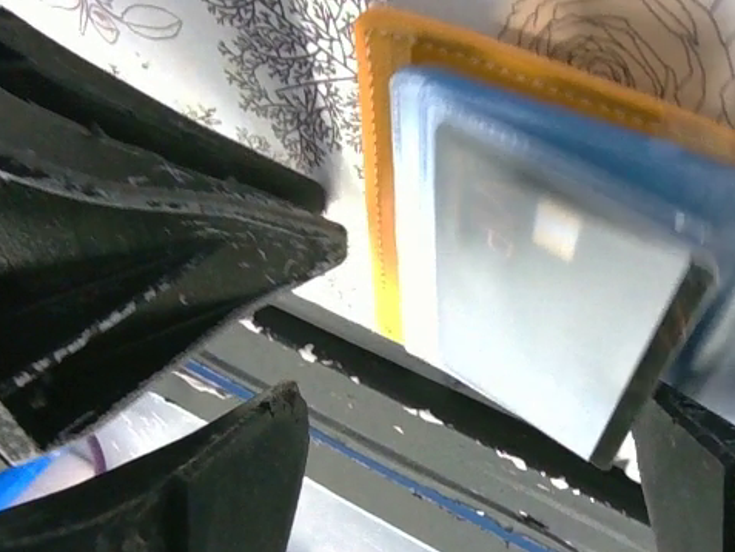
Report the depth value at pixel [67, 353]. Answer in a sentence. Answer: The camera depth at pixel [67, 353] is 13.1 centimetres.
Pixel [612, 344] vs pixel [247, 278], which is nearer the lens? Answer in a sentence. Answer: Comparing pixel [612, 344] with pixel [247, 278], the nearer to the camera is pixel [612, 344].
What's the camera depth reading for pixel [506, 548]? Answer in a sentence. Answer: The camera depth at pixel [506, 548] is 26.6 centimetres.
